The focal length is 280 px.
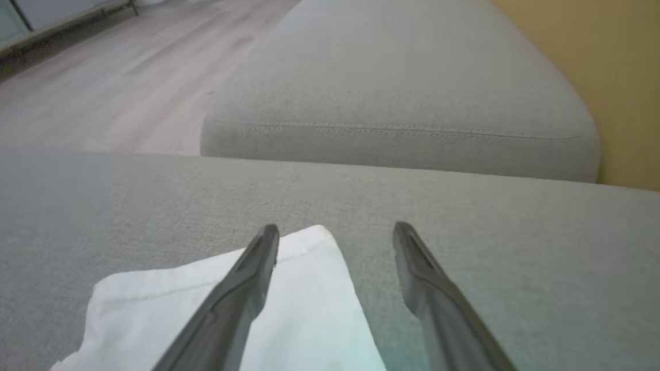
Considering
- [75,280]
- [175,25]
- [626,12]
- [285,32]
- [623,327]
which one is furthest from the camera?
[175,25]

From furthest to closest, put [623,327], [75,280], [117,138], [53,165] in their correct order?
[117,138] → [53,165] → [75,280] → [623,327]

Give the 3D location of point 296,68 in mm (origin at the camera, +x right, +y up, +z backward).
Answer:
(-50, 173, -439)

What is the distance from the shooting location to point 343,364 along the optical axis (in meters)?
0.12

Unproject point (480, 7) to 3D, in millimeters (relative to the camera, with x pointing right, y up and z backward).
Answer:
(339, 399, -658)

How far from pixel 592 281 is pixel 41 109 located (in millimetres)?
1800

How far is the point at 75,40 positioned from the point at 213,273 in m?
2.67

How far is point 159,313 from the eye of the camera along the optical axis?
14.0cm

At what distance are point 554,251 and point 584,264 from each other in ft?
0.06

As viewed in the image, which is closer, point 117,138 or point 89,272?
point 89,272

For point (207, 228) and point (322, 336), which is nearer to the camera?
point (322, 336)

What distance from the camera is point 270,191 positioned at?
22.3cm

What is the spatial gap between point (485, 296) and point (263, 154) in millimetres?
308

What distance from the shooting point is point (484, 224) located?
18.8 centimetres

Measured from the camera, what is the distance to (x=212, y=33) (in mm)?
1862

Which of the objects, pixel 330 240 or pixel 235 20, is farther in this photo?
pixel 235 20

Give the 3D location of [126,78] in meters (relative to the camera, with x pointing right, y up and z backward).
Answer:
(-0.985, 0.516, -1.400)

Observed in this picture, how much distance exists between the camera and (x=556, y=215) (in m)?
0.19

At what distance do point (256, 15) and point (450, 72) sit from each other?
211.3cm

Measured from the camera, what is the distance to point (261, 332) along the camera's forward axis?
13.2cm

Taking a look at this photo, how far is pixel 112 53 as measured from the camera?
1.69 m

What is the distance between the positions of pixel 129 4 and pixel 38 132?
69.79 inches

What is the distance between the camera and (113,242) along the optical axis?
18.4 cm
